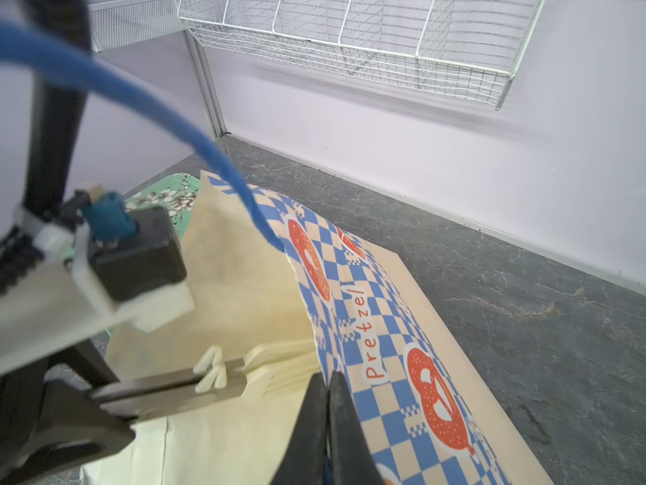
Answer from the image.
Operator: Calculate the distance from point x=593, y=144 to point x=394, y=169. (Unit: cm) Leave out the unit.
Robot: 32.6
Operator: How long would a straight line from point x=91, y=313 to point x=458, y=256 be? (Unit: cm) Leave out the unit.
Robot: 52.3
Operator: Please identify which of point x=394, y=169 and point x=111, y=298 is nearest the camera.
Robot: point x=111, y=298
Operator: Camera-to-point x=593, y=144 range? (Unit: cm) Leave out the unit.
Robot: 40.4
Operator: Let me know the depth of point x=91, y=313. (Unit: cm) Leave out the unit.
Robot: 11.3
